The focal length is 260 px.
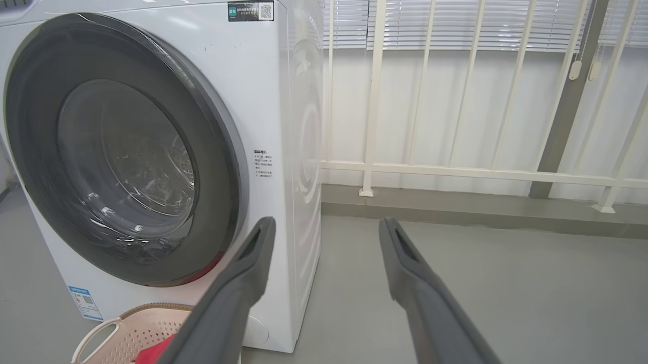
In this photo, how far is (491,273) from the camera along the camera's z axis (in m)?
0.906

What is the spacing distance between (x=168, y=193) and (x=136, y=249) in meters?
0.127

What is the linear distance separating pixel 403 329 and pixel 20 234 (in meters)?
1.629

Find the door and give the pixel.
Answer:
(30, 124)

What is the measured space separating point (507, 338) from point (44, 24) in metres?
1.133

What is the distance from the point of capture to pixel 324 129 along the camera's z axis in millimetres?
1285

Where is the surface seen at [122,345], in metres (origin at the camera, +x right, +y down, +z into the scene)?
(-0.429, 0.347, 0.524)

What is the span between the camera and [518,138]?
1199 millimetres

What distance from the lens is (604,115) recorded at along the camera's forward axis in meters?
1.076

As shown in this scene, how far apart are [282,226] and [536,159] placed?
4.274 ft

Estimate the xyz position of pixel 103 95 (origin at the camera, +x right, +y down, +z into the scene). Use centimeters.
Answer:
(-41.0, -16.0, 45.9)

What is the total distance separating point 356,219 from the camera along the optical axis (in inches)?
48.21

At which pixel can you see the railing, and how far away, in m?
(372, 97), 1.129 m

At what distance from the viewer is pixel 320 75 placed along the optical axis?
0.706 metres

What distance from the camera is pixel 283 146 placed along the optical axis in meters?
0.424

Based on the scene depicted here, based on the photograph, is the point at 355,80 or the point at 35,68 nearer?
the point at 35,68

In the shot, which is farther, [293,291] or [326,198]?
[326,198]

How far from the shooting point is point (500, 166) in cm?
125.8

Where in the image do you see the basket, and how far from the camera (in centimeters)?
(137, 332), 55.3 centimeters

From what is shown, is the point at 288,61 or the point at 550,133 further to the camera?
the point at 550,133
